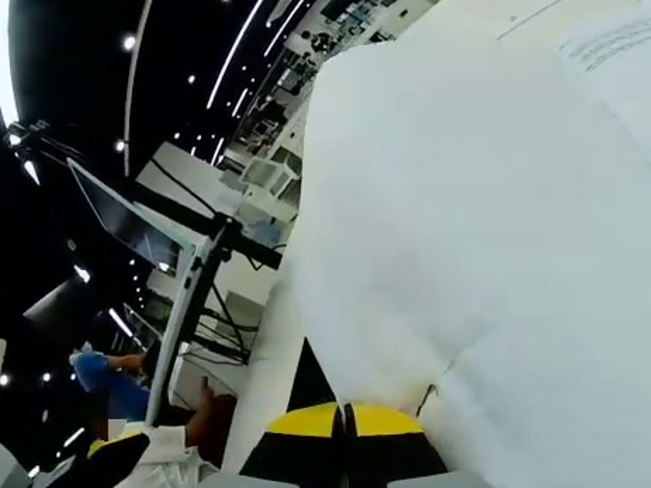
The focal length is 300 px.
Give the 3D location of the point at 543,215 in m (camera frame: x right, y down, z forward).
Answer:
(0.098, -0.016, 0.108)

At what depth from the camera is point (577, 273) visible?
0.085 meters

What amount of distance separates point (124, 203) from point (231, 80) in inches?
220.00

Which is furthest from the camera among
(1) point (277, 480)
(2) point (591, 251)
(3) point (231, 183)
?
(3) point (231, 183)

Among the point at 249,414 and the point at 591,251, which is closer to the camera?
the point at 591,251

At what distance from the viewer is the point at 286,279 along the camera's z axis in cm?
43.5

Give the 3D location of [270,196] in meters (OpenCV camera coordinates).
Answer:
(-0.624, -0.552, 3.335)

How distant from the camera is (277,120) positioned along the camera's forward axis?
4.689 meters

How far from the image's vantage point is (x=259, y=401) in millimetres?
305

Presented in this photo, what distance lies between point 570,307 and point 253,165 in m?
3.236

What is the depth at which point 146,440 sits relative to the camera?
0.123 metres

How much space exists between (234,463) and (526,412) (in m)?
0.356

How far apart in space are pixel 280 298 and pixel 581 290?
37.5cm

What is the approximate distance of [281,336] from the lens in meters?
0.338

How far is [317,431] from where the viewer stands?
0.081m

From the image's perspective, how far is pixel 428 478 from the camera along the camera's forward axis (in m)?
0.054

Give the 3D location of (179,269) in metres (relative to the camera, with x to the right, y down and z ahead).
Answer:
(-0.263, 0.040, 0.487)

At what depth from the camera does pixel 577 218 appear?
0.306ft

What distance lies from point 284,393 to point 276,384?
27 mm

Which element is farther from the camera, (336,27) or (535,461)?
(336,27)

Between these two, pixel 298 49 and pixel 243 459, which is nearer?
pixel 243 459

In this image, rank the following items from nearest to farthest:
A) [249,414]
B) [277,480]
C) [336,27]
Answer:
[277,480], [249,414], [336,27]

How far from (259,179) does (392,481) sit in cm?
333.1
